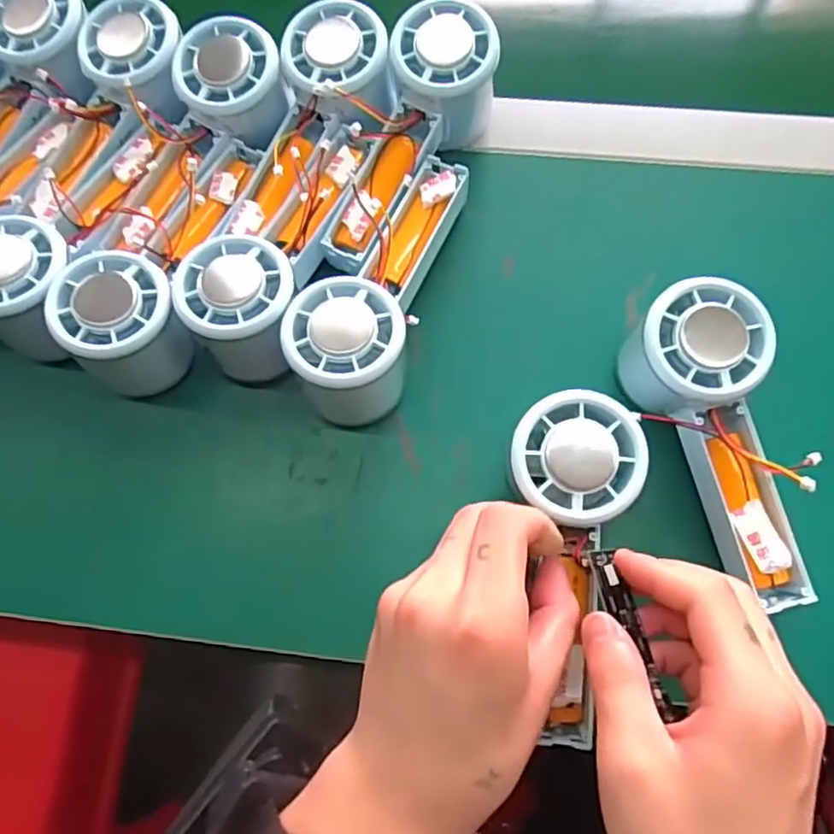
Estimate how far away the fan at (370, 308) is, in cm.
33.4
